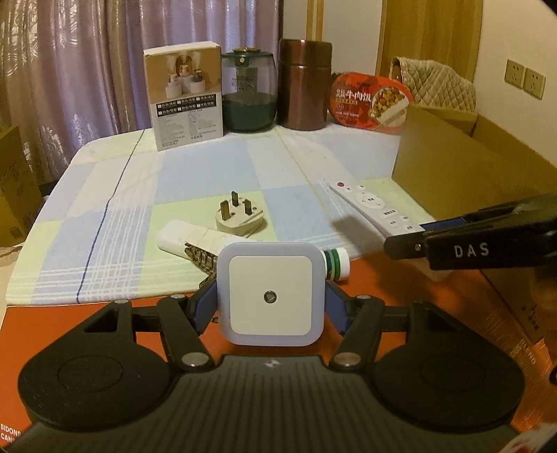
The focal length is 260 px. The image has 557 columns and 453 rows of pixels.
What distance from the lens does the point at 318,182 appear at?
37.5cm

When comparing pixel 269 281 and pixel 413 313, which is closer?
pixel 413 313

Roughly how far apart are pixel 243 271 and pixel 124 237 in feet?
0.686

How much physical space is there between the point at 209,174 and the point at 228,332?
28.8cm

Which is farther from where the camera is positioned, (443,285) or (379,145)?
(379,145)

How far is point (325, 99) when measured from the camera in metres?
0.510

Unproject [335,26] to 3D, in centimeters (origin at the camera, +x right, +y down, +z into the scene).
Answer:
(21.6, -67.2, 69.3)

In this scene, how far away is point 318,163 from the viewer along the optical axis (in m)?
0.421

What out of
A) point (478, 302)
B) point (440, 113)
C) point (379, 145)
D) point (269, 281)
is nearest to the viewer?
point (269, 281)

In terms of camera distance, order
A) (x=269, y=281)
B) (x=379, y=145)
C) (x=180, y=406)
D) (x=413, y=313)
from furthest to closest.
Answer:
(x=379, y=145) > (x=269, y=281) > (x=413, y=313) > (x=180, y=406)

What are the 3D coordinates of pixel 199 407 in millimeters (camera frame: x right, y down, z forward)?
(-15, 39, 43)

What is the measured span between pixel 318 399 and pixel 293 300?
0.317ft

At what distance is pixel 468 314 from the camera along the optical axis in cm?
20.5

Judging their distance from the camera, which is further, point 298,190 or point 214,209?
point 298,190

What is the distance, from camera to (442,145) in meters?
0.273

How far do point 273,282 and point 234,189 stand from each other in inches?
9.09

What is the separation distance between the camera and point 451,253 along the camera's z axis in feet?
0.378

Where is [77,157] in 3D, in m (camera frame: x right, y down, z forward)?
(-0.419, -0.138, 0.434)

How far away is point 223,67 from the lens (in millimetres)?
413

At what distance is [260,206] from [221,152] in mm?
189

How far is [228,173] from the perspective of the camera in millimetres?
387

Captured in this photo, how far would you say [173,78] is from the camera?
372 millimetres

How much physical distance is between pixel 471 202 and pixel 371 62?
557 mm
